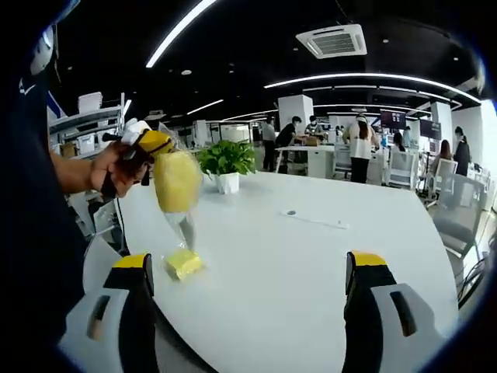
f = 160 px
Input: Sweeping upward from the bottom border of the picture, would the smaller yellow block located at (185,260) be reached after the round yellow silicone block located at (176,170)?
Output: no
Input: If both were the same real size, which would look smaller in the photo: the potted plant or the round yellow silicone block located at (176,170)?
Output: the potted plant
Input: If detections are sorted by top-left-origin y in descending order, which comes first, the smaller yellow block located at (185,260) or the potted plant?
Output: the smaller yellow block
